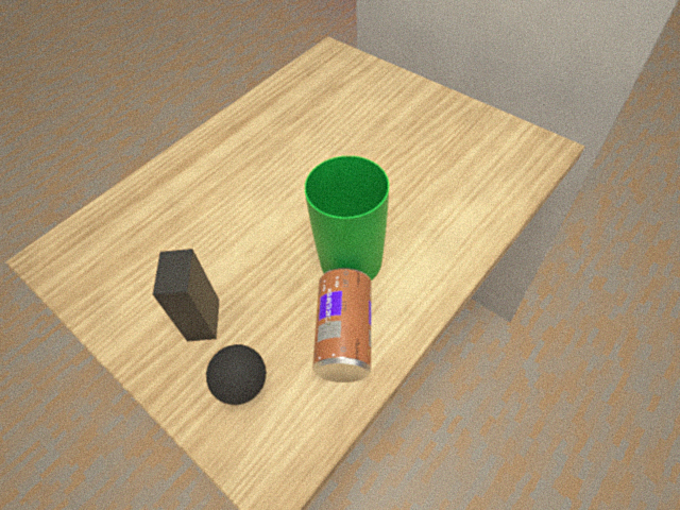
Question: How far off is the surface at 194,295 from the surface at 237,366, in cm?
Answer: 9.1 centimetres.

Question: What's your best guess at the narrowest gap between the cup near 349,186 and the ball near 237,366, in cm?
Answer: 13.8 centimetres.

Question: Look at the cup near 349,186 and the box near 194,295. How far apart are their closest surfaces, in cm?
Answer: 13.6 centimetres.

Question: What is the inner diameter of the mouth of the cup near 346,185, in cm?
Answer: 9.2 centimetres.

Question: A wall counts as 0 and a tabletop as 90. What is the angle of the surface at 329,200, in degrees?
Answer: 2 deg.

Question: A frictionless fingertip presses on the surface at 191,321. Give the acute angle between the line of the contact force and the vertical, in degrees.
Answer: 90 deg.

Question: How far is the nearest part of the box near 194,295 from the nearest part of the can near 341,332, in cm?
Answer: 12.8 centimetres.

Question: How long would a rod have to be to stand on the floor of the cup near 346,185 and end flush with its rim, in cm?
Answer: 14.7 centimetres.

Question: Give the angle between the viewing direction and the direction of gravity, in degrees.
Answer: 35 deg.

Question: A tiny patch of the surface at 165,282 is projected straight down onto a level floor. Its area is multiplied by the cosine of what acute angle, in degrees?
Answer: 0 deg.

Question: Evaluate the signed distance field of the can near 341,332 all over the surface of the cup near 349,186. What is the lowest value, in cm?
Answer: 0.6 centimetres.

